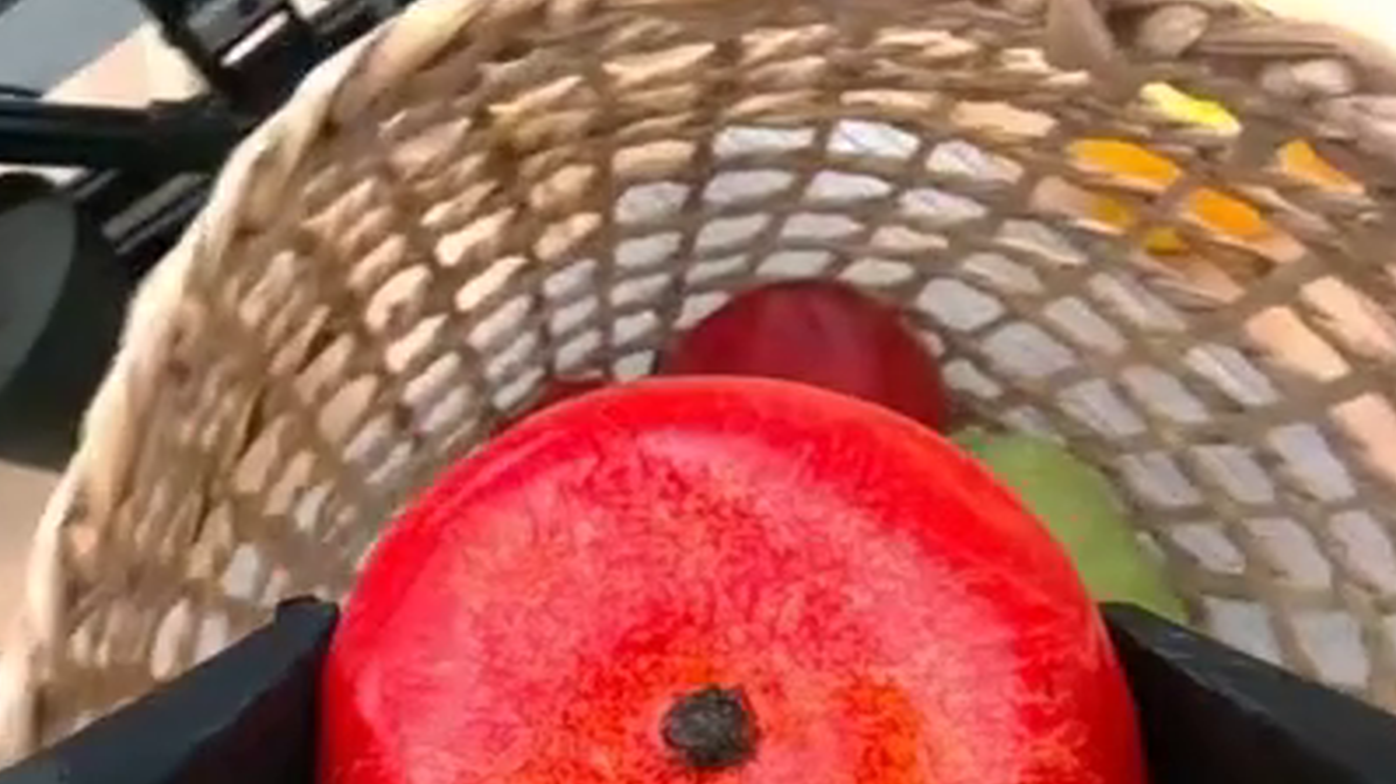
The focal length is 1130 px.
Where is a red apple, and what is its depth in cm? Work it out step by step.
Pixel: (736, 757)
Endpoints: (323, 726), (1135, 726)
Size in pixels = 1135 - 323 = 812 px
Actual size ≈ 6.3 cm
Depth = focal length × actual size / size in pixels = 1130 × 6.3 / 812 = 8.8 cm
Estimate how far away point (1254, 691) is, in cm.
8.5
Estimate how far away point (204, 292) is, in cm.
18.1
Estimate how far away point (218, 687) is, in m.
0.084
